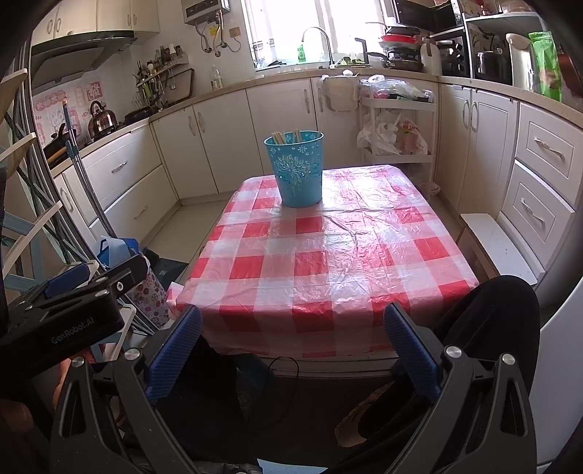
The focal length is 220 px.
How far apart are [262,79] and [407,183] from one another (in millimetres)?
1005

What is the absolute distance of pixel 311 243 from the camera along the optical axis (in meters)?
0.417

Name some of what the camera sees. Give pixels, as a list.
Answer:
- drawer fronts [542,182]
- white stool [499,244]

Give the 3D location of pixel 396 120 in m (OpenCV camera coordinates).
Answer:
(0.482, -0.580, 0.854)

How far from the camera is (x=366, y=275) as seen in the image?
33.1 cm

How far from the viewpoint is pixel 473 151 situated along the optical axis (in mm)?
717

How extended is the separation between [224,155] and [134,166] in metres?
0.620

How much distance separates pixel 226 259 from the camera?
16.11 inches

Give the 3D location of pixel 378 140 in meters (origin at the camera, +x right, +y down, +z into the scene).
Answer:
(0.401, -0.490, 0.923)

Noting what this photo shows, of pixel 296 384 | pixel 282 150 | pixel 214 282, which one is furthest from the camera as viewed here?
pixel 296 384

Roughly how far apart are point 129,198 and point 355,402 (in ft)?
4.972

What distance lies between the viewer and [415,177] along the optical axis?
106.7 centimetres

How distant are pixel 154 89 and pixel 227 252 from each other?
1.923 metres

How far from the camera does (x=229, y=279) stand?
36.6 centimetres

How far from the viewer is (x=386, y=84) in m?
0.746

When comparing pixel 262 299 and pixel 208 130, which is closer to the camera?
pixel 262 299

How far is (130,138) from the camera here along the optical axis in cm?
103.0

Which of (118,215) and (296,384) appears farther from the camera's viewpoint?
(118,215)
